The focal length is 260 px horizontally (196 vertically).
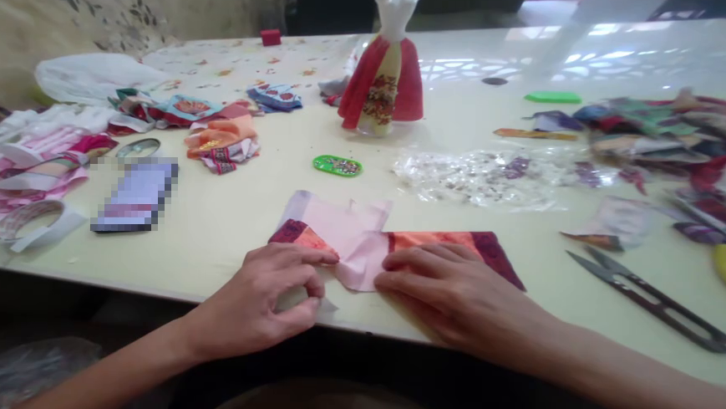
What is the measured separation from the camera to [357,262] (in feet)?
0.92

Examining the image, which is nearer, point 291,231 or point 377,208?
point 291,231

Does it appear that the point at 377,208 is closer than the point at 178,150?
Yes

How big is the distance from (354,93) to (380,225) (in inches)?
10.73

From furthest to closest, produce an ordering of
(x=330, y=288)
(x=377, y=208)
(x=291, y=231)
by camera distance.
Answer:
(x=377, y=208)
(x=291, y=231)
(x=330, y=288)

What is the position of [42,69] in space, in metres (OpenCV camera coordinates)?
(-0.725, -0.411, 0.432)

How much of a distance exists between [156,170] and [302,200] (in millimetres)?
257

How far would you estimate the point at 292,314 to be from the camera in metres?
0.19

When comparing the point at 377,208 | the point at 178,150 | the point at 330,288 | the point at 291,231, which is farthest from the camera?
the point at 178,150

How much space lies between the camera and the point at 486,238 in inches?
12.78

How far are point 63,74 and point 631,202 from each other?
109.9 centimetres

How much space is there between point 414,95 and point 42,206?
60.6 cm

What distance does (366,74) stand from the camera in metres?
0.38

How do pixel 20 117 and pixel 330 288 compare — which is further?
pixel 20 117

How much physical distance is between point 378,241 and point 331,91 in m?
0.46

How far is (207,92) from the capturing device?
0.58 m

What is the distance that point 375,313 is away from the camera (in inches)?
10.09

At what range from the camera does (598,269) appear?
0.32 m

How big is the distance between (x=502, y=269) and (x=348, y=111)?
0.35 m

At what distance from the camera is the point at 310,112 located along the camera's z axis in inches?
20.79

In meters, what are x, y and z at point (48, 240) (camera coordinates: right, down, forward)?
(-0.398, 0.064, 0.249)

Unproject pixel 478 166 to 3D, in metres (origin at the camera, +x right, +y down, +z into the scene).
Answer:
(0.160, -0.072, 0.426)

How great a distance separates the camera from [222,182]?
362 mm
